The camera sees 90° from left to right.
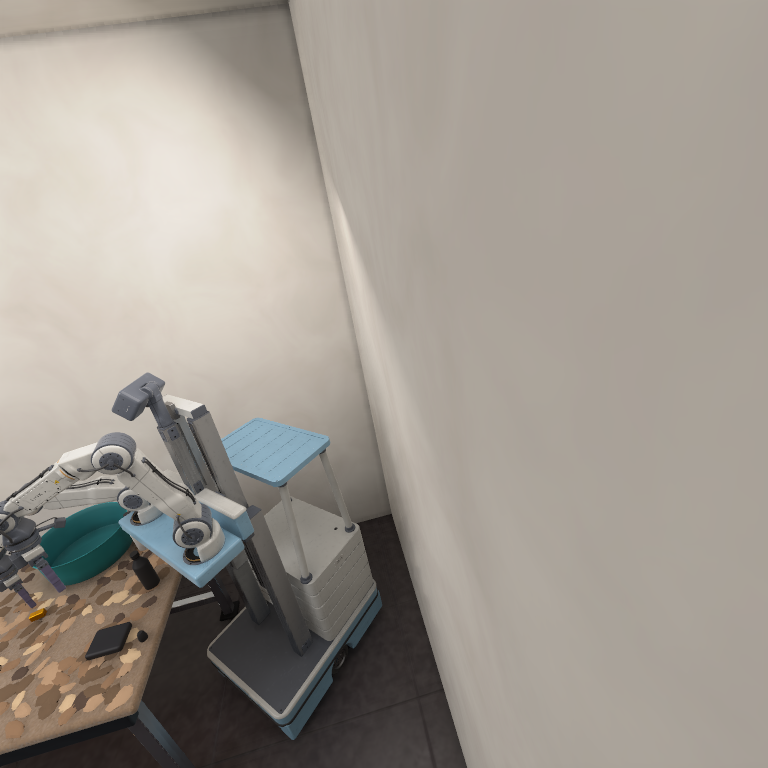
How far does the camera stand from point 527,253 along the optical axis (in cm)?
25.1

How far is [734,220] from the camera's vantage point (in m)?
0.13

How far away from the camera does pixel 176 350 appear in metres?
2.00

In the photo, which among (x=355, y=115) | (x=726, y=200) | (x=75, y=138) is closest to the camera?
(x=726, y=200)

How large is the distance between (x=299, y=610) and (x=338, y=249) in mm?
1692

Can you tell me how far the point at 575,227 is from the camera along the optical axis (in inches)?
7.91

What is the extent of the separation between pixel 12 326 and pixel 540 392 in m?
2.43

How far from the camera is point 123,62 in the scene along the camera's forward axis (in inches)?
60.01

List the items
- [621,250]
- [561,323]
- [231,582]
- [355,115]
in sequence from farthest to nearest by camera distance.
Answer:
[231,582]
[355,115]
[561,323]
[621,250]

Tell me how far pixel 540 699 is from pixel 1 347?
2.50 m

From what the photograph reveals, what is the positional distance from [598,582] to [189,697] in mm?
2379

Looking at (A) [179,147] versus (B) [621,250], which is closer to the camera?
(B) [621,250]

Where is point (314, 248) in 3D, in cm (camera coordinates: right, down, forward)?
(-34.8, -67.9, 193.3)

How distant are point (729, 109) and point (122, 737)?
2692 millimetres

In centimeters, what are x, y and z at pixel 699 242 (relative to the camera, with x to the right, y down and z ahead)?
(11.4, -5.1, 13.9)

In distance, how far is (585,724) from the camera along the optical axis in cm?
32.9

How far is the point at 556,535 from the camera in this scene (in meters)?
0.30

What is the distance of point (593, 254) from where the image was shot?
0.19 metres

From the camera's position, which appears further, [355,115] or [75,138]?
[75,138]

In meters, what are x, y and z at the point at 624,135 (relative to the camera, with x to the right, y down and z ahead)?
(0.099, -0.103, 0.159)

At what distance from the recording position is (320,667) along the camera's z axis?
169.0cm

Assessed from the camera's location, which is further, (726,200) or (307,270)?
(307,270)

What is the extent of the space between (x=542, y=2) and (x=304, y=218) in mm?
1850
